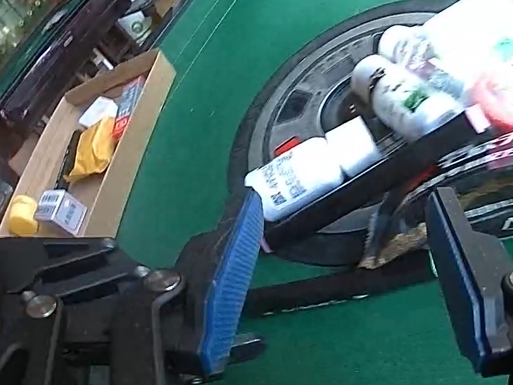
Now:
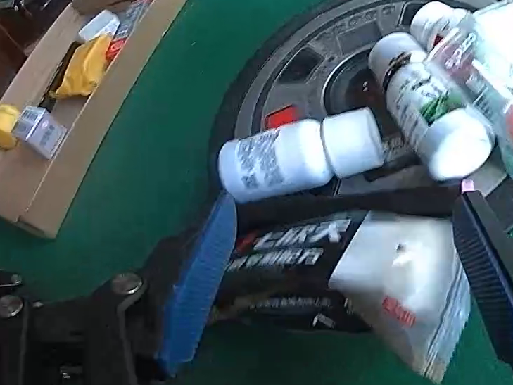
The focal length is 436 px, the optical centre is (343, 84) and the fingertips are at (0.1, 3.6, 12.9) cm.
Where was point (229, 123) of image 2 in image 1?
[241, 166]
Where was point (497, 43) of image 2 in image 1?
[445, 42]
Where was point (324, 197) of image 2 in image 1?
[340, 193]
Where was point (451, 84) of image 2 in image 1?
[420, 81]
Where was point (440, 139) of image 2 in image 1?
[424, 120]
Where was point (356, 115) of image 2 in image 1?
[351, 123]
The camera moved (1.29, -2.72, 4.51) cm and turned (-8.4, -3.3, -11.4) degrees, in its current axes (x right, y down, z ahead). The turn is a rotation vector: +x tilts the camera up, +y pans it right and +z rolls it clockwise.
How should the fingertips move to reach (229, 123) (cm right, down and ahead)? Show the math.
Same point in image 1: (241, 166)
Lens distortion: small
Without the rotation = (241, 166) rotated by (8.4, 3.3, 11.4) degrees = (261, 82)
Disparity in y = 82 - 123 = -41 px
Pixels from centre = 82 - 84 = -2 px
Depth = (focal length * move down - pixels from centre * move ahead) / disparity = (436 * (-2.72) - (-2) * 4.51) / (-41) = (-1185.92 - (-9.02)) / (-41) = -1176.9 / (-41) = 28.7 cm
Right of the camera ≈ -7.8 cm
Down from the camera ≈ 2.6 cm
Offset = (right, down, depth) - fingertips = (-7.8, 2.6, 28.7) - (0.1, 3.6, 12.9) = (-7.9, -1.0, 15.8) cm
Between the fingers? no
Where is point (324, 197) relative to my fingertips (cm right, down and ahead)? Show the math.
Same point in image 1: (340, 193)
Lens distortion: small
Without the rotation = (340, 193) rotated by (8.4, 3.3, 11.4) degrees = (350, 127)
Disparity in y = 127 - 197 = -70 px
Pixels from centre = 127 - 84 = 43 px
Depth = (focal length * move down - pixels from centre * move ahead) / disparity = (436 * (-2.72) - 43 * 4.51) / (-70) = (-1185.92 - 193.93) / (-70) = -1379.85 / (-70) = 19.7 cm
Right of the camera = (x - centre x) * depth / focal length = (324 - 343) * 19.7 / 436 = -0.9 cm
Down from the camera = (y - centre y) * depth / focal length = (197 - 84) * 19.7 / 436 = 5.1 cm
Offset = (right, down, depth) - fingertips = (-0.9, 5.1, 19.7) - (0.1, 3.6, 12.9) = (-1.0, 1.5, 6.8) cm
Between the fingers? no
